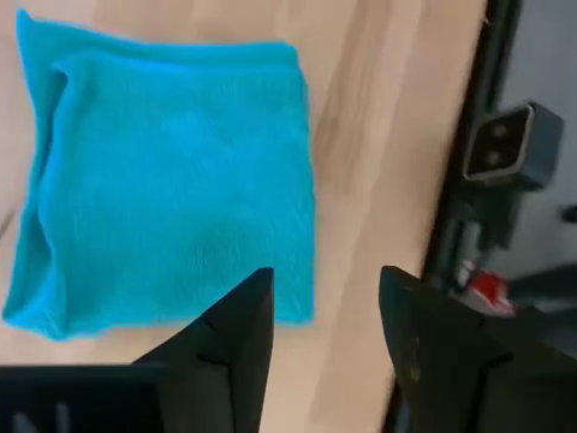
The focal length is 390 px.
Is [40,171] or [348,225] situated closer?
[40,171]

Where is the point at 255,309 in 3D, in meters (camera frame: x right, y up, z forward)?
(-0.007, -0.019, 0.078)

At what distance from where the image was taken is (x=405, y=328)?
3.39 inches

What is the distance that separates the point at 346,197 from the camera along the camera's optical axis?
24.6 centimetres

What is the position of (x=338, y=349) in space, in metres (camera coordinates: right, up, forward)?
(0.030, -0.080, 0.234)

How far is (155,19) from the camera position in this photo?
0.225 m

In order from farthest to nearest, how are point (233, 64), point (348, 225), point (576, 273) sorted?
point (576, 273) > point (348, 225) > point (233, 64)

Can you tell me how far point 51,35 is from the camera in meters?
0.193

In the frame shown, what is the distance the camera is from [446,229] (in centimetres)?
26.1

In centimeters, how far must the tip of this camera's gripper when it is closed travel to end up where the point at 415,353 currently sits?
3.3

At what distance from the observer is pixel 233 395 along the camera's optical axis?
0.061 metres

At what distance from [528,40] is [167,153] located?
5.240ft

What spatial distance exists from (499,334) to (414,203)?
0.658 feet

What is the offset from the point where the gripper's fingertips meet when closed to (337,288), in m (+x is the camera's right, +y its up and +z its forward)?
(0.020, -0.024, 0.129)

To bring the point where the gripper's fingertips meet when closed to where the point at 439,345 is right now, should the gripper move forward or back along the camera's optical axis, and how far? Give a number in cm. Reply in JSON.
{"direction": "back", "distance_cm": 3.8}

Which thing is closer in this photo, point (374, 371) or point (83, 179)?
point (83, 179)

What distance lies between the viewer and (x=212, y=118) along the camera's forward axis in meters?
0.216

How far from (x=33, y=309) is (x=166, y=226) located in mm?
73

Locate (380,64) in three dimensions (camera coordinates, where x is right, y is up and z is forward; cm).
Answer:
(6.2, 10.3, 26.3)

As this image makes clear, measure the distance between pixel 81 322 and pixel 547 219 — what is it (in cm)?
147.9

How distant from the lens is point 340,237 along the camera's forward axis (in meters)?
0.242

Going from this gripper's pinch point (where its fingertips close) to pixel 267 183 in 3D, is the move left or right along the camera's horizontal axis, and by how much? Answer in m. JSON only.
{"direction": "left", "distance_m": 0.022}

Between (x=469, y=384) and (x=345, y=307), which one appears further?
(x=345, y=307)

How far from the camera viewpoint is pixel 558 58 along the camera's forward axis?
4.603ft

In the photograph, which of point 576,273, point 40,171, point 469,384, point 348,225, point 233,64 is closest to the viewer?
point 469,384

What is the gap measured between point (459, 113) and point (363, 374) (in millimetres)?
191

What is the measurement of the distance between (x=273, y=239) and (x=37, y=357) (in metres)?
0.133
